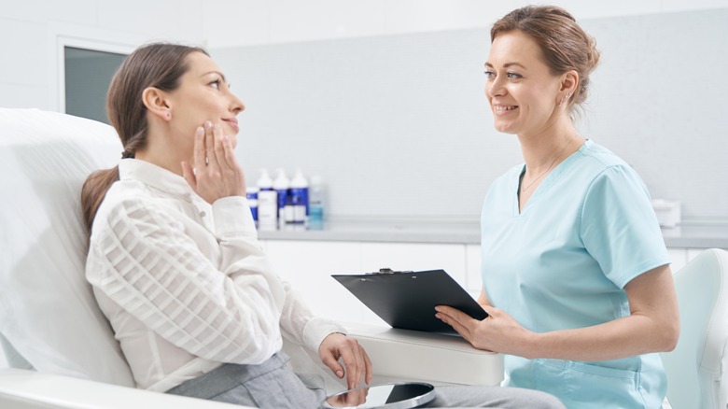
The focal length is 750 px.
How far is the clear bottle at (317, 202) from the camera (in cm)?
325.6
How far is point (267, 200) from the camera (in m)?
3.15
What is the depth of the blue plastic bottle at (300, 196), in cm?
319.7
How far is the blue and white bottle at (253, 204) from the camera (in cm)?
321.7
